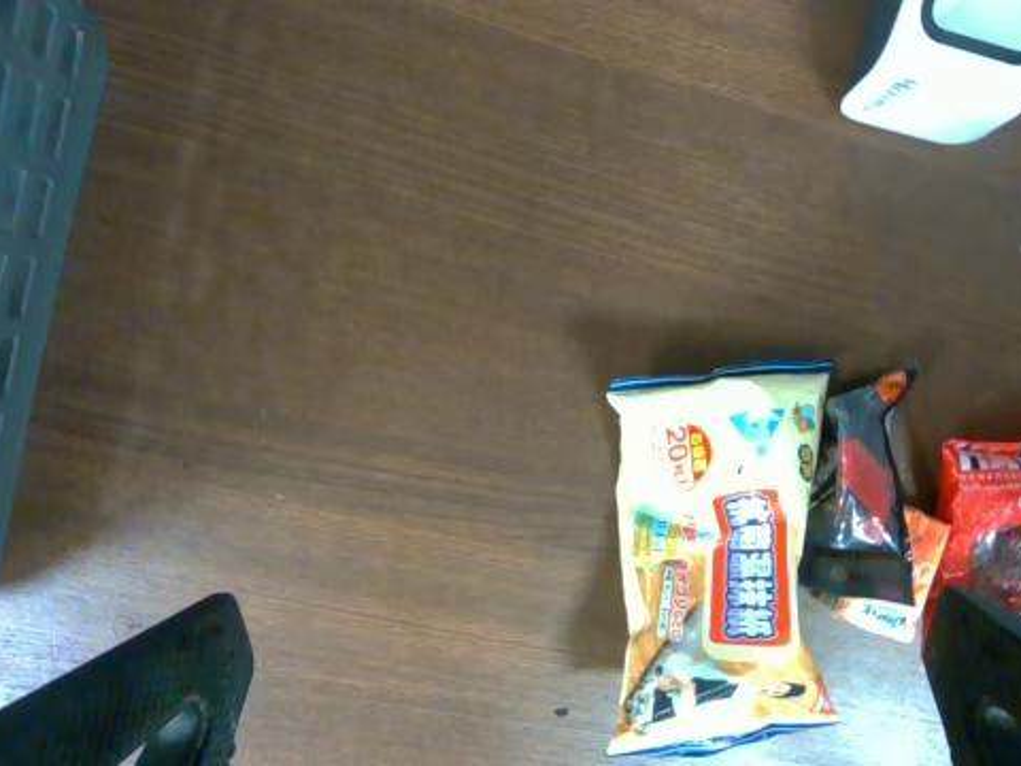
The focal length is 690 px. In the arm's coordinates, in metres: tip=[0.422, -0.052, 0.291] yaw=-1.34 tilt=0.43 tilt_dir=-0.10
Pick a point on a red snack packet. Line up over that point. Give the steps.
Red snack packet: pixel (1013, 486)
Spot straight below the gripper: (513, 418)
Error right in the picture ≈ 0.289 m
Error up in the picture ≈ -0.037 m
Picture right, in the arm's axes = (cos(yaw), sin(yaw)) = (cos(-1.34), sin(-1.34)) = (0.229, -0.973)
Picture up, in the arm's axes = (-sin(yaw), cos(yaw)) = (0.973, 0.229)
Move = error right * picture right + error up * picture up = 0.289 * (0.229, -0.973) + (-0.037) * (0.973, 0.229) = (0.030, -0.290) m
Goal = tip + move = (0.422, -0.052) + (0.030, -0.290) = (0.452, -0.342) m
Distance to move = sqrt(0.030^2 + (-0.290)^2) = 0.292 m
Lined up before the move (within 0.02 m)? 0.292 >= 0.02, so no
